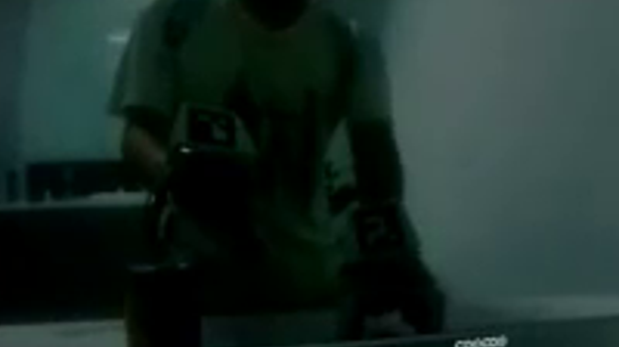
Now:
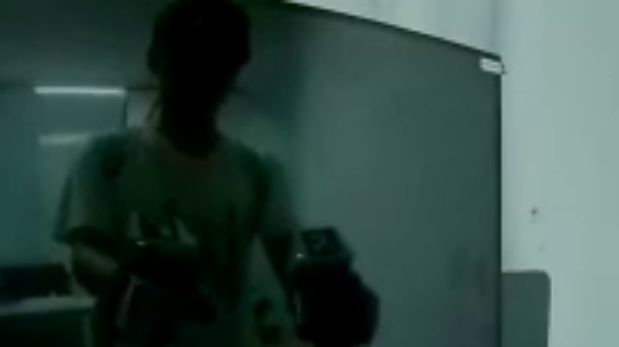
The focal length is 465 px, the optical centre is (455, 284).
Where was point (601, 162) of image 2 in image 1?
out of view
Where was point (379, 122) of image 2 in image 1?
out of view
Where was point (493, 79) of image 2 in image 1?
out of view
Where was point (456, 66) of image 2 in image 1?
out of view
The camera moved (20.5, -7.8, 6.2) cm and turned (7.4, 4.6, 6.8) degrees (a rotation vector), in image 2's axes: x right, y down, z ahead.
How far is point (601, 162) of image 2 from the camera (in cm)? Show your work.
Same point in image 1: out of view, so can't triangulate
Depth by eye ≈ 80.9 cm
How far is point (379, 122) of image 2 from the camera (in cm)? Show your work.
Same point in image 1: out of view, so can't triangulate
Depth by eye ≈ 33.8 cm
